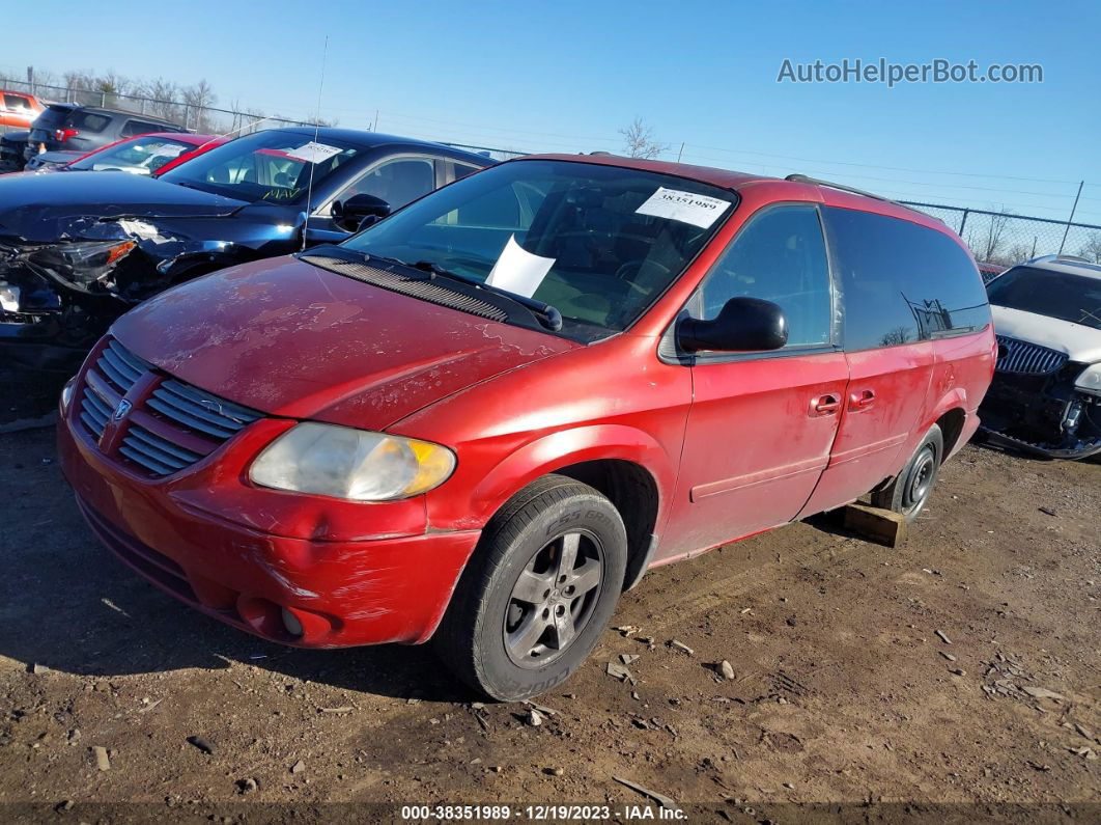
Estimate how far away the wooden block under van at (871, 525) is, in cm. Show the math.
Opposite edges: (843, 514), (905, 533)
True size: about 36.9 cm
Apparent size = sqrt((905 - 843)^2 + (533 - 514)^2) = 65 px
Focal length: about 900 px
Distance = focal length * true size / apparent size = 900 * 36.9 / 65 = 510.9 cm
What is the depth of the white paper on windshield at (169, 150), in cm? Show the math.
Opposite edges: (151, 153), (187, 149)
True size: about 37.3 cm
Apparent size = sqrt((187 - 151)^2 + (153 - 149)^2) = 36 px
Distance = focal length * true size / apparent size = 900 * 37.3 / 36 = 932.5 cm
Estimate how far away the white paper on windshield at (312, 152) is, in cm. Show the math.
Opposite edges: (288, 153), (342, 149)
True size: about 36.1 cm
Apparent size = sqrt((342 - 288)^2 + (153 - 149)^2) = 54 px
Distance = focal length * true size / apparent size = 900 * 36.1 / 54 = 601.7 cm
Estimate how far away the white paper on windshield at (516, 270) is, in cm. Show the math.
Opposite edges: (514, 234), (485, 283)
True size: about 21.9 cm
Apparent size = sqrt((514 - 485)^2 + (283 - 234)^2) = 57 px
Distance = focal length * true size / apparent size = 900 * 21.9 / 57 = 345.8 cm
